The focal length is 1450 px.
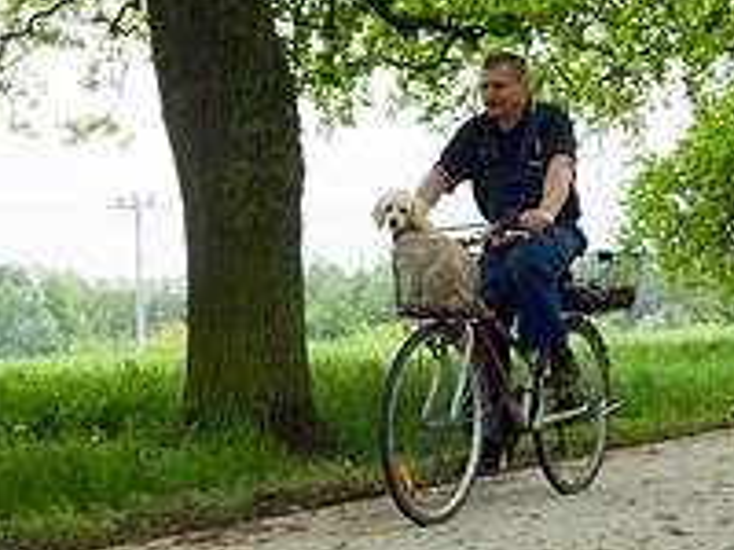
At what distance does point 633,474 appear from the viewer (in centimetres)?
781

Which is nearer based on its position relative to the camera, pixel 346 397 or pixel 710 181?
pixel 346 397

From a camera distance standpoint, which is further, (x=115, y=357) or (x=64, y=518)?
(x=115, y=357)

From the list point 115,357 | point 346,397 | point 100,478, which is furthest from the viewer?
point 115,357

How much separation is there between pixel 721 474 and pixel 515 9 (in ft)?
20.7

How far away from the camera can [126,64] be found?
15.7m

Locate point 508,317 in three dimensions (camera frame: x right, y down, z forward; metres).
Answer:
(0.70, 0.21, 7.13)

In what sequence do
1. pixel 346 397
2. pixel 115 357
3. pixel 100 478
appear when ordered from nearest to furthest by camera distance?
pixel 100 478
pixel 346 397
pixel 115 357

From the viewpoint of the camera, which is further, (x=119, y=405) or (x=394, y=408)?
(x=119, y=405)

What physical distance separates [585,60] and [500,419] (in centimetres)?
871

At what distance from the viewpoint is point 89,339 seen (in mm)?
27767

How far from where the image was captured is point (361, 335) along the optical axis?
15.8 m

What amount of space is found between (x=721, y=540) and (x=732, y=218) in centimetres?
1693

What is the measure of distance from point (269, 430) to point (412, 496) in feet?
7.17

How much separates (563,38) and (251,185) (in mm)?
6489

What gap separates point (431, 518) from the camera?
6.20 m

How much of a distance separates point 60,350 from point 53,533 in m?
19.1

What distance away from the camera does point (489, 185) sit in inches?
281

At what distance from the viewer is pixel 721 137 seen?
20549mm

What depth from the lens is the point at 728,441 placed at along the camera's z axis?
9542 millimetres

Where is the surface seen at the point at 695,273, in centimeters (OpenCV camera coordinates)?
(519, -2, 2244)

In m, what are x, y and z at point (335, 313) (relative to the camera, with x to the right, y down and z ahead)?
(-0.27, 0.36, 13.79)

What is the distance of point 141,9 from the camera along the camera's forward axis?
14.7 metres
